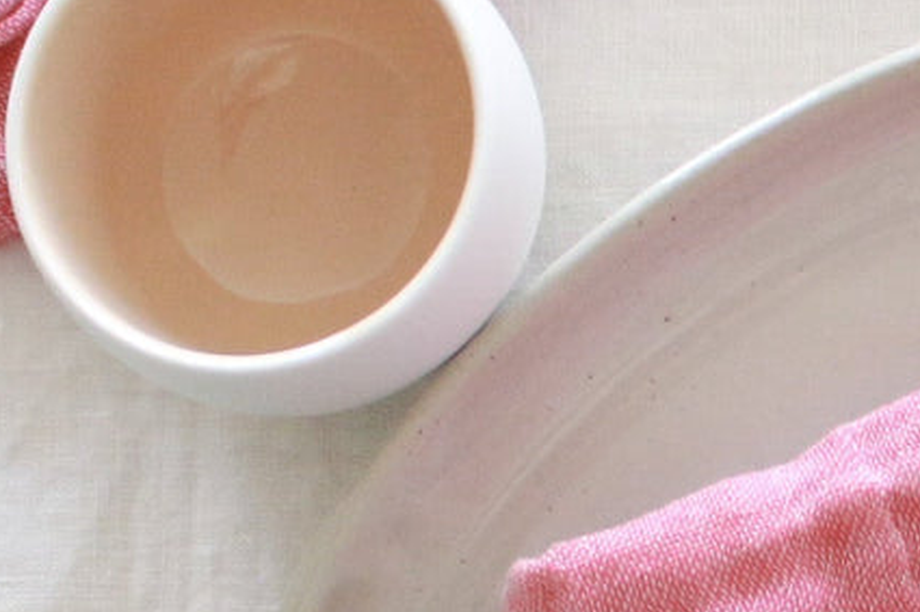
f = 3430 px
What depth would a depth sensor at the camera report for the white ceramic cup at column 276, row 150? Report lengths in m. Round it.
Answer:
0.53 m or so.
